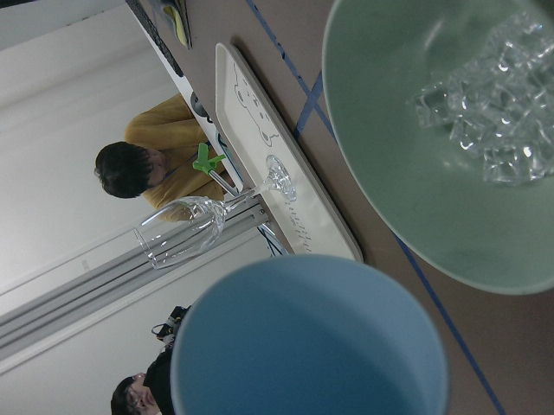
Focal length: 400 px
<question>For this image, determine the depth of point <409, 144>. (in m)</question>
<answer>I'd estimate 0.226 m.</answer>
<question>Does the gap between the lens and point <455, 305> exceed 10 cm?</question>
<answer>Yes</answer>
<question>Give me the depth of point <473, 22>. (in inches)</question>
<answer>Maybe 7.2 in.</answer>
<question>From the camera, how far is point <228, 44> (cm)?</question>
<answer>That's 55.2 cm.</answer>
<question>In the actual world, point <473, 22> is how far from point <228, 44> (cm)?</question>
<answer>~42.6 cm</answer>
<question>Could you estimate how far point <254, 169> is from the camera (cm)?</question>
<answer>It's about 68.5 cm away.</answer>
